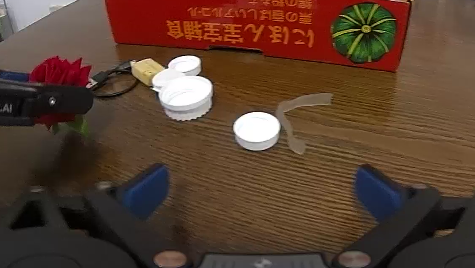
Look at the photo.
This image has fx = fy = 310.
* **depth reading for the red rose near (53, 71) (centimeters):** 18.0
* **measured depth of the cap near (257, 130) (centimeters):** 20.2
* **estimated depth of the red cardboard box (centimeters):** 27.5
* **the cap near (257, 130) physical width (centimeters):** 3.0
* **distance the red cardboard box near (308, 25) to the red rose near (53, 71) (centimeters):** 21.3
